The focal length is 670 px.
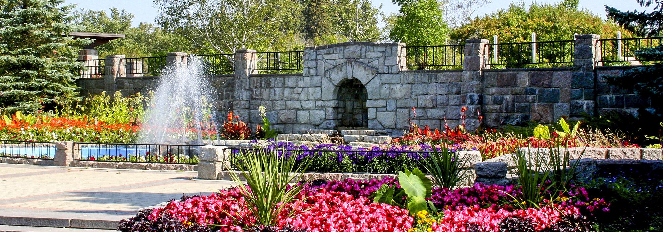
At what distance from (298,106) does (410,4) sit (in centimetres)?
1166

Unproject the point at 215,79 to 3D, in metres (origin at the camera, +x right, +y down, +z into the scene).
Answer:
(-3.70, -1.16, 21.62)

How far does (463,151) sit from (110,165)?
7.71 metres

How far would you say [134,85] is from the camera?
2300cm

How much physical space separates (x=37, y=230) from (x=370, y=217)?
3842 millimetres

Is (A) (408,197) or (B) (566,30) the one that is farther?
(B) (566,30)

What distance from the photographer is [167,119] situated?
2073 centimetres

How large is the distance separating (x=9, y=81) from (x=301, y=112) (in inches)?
404

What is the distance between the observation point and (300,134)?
19.7 metres

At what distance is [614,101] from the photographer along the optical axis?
15.7 meters

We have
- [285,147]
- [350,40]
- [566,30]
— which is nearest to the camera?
[285,147]

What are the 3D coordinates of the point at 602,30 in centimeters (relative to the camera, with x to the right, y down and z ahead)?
(1111, -350, 2764)

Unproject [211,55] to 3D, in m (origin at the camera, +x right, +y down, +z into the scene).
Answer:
(-3.84, -1.95, 21.62)

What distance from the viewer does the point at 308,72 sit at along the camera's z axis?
65.3ft

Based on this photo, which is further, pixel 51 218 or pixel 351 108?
pixel 351 108

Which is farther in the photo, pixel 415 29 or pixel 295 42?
pixel 295 42

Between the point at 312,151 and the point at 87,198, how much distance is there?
402 centimetres

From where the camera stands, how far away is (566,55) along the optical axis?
24062 mm

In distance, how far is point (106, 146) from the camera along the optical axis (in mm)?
15352

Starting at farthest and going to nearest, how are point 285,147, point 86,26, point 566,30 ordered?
1. point 86,26
2. point 566,30
3. point 285,147

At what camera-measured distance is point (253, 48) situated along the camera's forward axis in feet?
115

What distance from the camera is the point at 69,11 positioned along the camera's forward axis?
80.4 ft

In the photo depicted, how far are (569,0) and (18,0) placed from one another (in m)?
25.2
